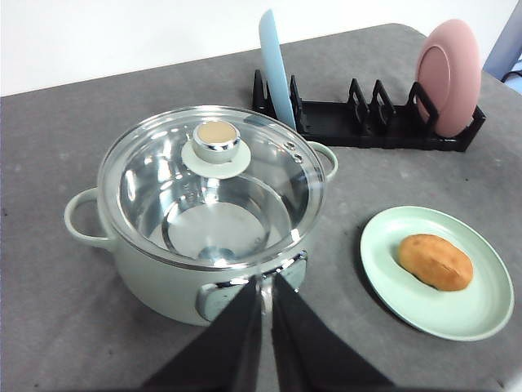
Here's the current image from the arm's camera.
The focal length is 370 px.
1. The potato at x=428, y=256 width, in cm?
Roughly 6.3 cm
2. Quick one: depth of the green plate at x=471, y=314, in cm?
Roughly 47.9 cm
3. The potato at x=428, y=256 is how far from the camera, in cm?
Roughly 47.9 cm
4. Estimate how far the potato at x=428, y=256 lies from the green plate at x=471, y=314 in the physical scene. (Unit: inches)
Roughly 3.6 in
